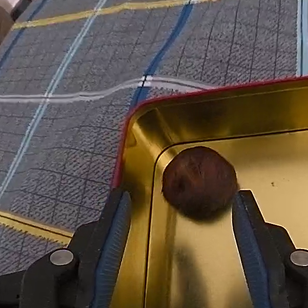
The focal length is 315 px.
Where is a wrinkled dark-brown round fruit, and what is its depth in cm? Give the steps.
Pixel: (200, 181)
Opposite edges: (176, 210), (225, 158)
Size in the image = √((225 - 176)² + (210 - 158)²) = 71 px
Physical size ≈ 3.7 cm
Distance from the camera = focal length · physical size / size in the image = 315 · 3.7 / 71 = 16.4 cm
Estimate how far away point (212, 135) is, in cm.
17.6
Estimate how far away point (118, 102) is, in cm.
21.1
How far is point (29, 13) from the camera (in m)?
0.358
